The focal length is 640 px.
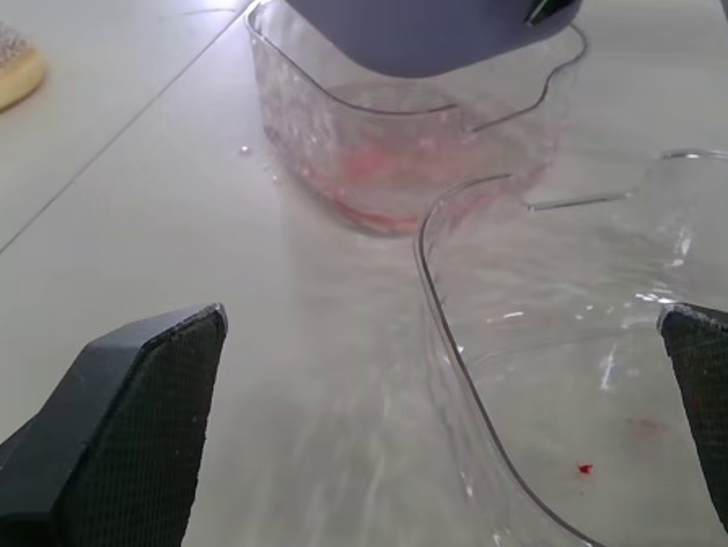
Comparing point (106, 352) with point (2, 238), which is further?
point (2, 238)

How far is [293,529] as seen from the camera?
211 millimetres

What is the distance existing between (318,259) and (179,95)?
0.619ft

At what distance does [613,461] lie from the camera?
0.227m

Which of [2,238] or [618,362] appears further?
[2,238]

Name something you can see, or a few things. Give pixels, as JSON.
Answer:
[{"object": "basin", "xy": [401, 131]}]

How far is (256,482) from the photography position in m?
0.223

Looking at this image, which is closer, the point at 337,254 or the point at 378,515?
the point at 378,515

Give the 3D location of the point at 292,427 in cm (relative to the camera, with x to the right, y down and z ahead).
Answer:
(-2.7, 5.7, 23.9)

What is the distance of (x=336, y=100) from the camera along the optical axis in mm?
273

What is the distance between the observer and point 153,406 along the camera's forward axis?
7.3cm

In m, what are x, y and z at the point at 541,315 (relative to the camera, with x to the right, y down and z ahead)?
(0.078, 0.018, 0.279)

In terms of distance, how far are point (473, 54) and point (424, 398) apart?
14.5 cm

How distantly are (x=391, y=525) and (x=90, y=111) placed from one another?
32.8cm

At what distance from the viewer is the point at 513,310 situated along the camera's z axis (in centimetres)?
28.1

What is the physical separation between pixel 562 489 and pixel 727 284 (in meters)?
0.137

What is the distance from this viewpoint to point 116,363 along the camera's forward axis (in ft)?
0.236

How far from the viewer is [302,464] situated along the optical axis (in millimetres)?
228
